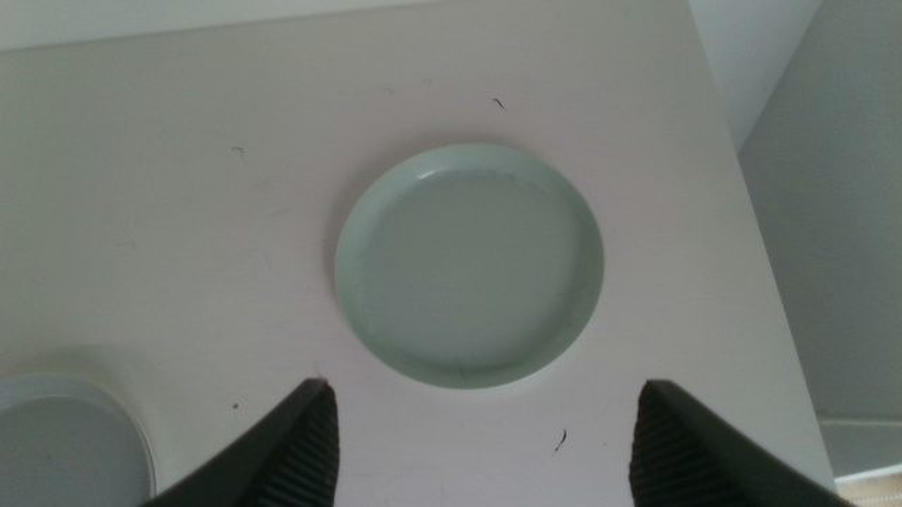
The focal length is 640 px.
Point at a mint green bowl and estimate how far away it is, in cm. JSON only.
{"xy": [470, 264], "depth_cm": 46.2}
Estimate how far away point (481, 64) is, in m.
0.542
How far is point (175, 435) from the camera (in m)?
0.432
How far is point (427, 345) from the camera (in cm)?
44.0
